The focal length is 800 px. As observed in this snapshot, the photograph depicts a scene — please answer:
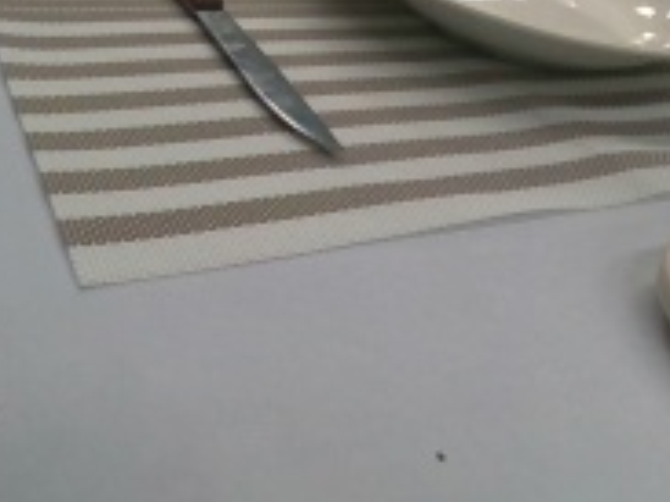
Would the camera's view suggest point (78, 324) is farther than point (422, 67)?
No

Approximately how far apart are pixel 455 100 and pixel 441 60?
36mm

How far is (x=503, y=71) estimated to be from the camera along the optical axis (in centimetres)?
33.3

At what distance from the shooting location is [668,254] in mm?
219

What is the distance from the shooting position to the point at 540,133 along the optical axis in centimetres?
29.6

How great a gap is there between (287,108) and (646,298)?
128 mm

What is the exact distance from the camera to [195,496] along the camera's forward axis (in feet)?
0.499

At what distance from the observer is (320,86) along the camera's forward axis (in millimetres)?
295

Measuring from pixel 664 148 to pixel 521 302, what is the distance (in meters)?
0.125

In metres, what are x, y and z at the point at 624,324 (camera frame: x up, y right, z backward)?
(-0.019, 0.077, -0.217)

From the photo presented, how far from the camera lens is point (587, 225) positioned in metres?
0.253

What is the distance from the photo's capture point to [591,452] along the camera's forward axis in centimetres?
17.9

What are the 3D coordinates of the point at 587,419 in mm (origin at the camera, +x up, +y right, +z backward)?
(-39, 58, -187)

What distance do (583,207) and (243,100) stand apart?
119 mm

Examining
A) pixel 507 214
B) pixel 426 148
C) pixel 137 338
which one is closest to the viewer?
pixel 137 338

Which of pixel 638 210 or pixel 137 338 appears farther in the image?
pixel 638 210

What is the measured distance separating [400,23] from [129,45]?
0.415 feet

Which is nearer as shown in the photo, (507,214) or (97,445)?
(97,445)

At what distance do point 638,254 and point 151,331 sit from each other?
0.486 ft

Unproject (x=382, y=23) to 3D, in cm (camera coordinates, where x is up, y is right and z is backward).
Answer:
(10.1, 2.1, -35.3)

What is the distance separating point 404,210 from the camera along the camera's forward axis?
0.240 metres

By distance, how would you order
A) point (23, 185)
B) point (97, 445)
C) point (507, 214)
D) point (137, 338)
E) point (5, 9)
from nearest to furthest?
point (97, 445)
point (137, 338)
point (23, 185)
point (507, 214)
point (5, 9)

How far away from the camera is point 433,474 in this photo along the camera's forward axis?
0.167 metres
